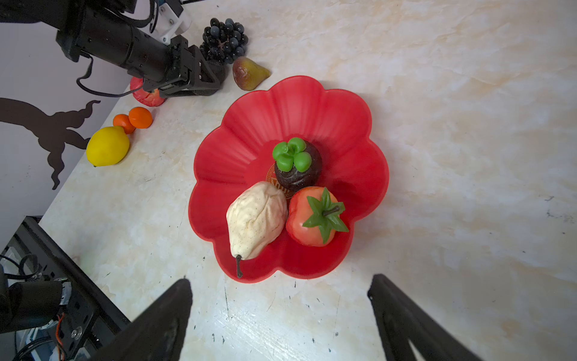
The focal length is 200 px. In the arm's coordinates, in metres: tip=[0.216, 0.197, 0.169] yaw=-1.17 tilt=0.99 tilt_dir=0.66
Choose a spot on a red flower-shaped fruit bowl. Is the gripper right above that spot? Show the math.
Red flower-shaped fruit bowl: at (297, 109)
Going straight down, the gripper lands at: (332, 287)
Gap right in the image ≈ -0.022 m
Gap up in the image ≈ 0.220 m
Image right, in the arm's axes = (cos(yaw), sin(yaw)) = (cos(-1.17), sin(-1.17)) = (0.390, -0.921)
Image up, in the arm's axes = (-sin(yaw), cos(yaw)) = (0.921, 0.390)
Move = gap right · image right + gap up · image up = -0.022 · (0.390, -0.921) + 0.220 · (0.921, 0.390) = (0.194, 0.106) m
Target = tip + move = (0.216, 0.197) + (0.194, 0.106) = (0.410, 0.303) m
Distance to move = √(0.194² + 0.106²) = 0.221 m
Lined up (within 0.02 m)? 0.221 ≥ 0.02, so no
